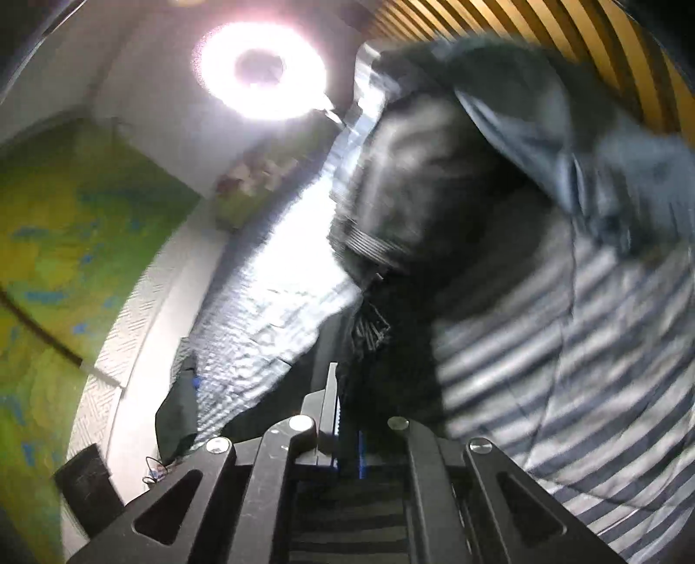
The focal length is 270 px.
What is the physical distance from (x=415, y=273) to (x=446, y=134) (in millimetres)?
150

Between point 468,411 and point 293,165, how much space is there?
1.376m

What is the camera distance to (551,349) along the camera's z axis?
0.142 m

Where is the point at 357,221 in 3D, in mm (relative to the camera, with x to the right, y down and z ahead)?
(10, -89, 295)

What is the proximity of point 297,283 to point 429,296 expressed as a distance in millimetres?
250

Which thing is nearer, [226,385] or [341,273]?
[341,273]

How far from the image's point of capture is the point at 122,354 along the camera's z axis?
0.820 m

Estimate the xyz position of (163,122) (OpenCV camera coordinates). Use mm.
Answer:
(-1253, -1193, 1187)

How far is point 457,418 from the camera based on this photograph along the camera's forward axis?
170mm

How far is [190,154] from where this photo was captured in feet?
4.677

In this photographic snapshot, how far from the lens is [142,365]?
0.893 metres

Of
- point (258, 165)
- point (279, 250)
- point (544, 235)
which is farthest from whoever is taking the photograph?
point (258, 165)

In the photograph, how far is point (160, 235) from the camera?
1.301 meters

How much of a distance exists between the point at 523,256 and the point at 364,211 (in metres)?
0.172

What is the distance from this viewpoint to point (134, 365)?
0.859 meters

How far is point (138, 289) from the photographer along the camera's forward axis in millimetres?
1035

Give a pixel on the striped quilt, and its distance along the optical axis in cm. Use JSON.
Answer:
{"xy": [565, 369], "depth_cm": 12.8}

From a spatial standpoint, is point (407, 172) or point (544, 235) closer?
point (544, 235)
